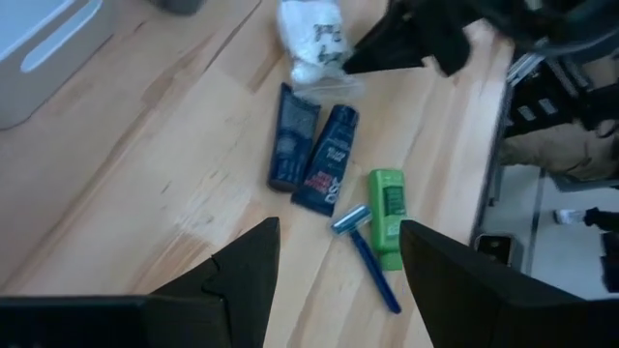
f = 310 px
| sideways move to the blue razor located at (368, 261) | 4.3 cm right. |
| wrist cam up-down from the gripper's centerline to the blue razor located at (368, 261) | 12.4 cm down. |
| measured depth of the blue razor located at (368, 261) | 30.2 cm. |
